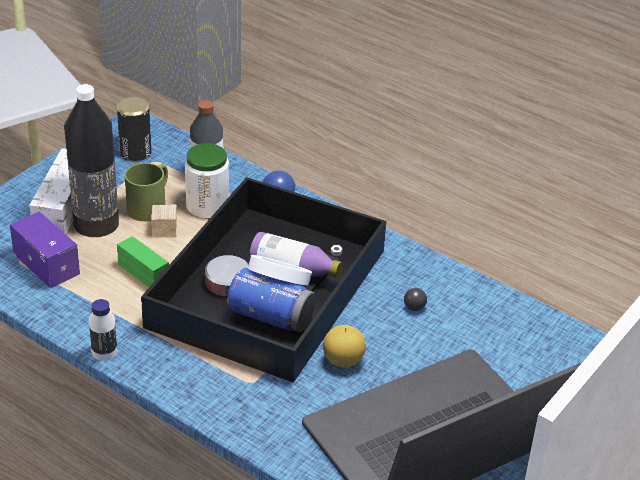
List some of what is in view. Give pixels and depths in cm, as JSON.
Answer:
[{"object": "bottle", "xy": [102, 331], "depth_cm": 226.3}, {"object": "mug", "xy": [145, 189], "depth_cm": 256.1}]

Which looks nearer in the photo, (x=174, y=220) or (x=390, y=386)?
(x=390, y=386)

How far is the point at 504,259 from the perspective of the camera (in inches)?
146.71

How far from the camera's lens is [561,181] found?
402.5cm

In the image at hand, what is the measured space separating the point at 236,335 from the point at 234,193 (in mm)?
388

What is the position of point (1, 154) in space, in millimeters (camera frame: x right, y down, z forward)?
(-966, -259, 4022)

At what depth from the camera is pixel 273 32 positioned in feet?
15.24

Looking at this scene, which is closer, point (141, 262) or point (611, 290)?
point (141, 262)

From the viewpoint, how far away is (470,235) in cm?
380.4

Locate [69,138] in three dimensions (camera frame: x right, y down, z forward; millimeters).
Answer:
(-460, -186, 2434)

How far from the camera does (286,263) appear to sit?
2435 mm

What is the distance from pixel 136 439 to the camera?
124.11 inches

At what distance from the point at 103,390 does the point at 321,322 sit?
3.644 feet

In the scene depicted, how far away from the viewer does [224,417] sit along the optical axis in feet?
7.26

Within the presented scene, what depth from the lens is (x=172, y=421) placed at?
87.50 inches

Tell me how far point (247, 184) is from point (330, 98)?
176.6cm

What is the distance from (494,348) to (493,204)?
1.59m

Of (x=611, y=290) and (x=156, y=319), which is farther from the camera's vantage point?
(x=611, y=290)
